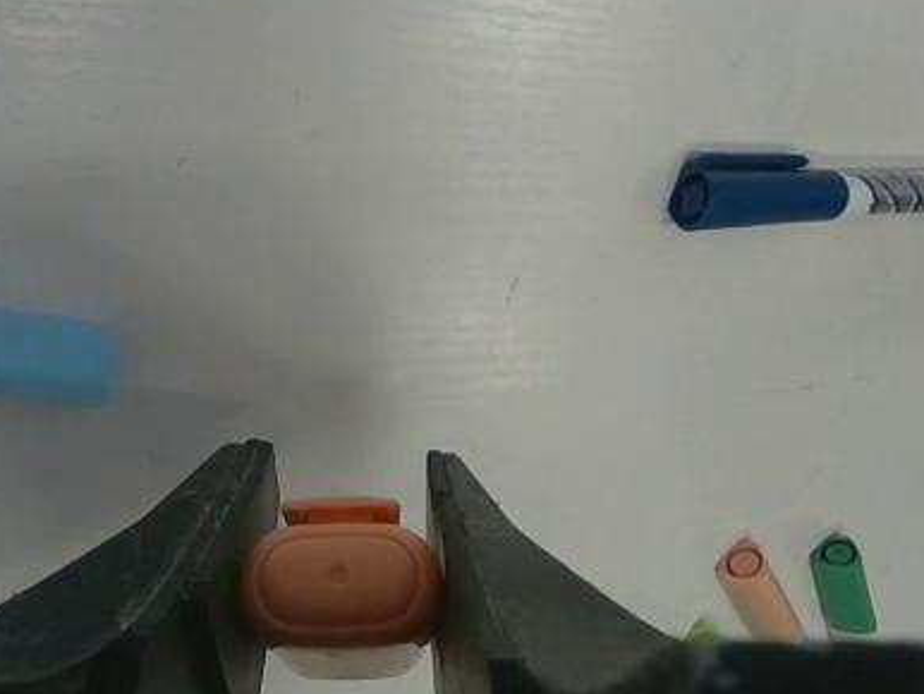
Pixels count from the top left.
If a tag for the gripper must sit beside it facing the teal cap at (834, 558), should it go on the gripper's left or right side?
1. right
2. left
1
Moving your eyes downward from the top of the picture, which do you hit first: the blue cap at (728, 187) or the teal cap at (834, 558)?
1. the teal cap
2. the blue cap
2
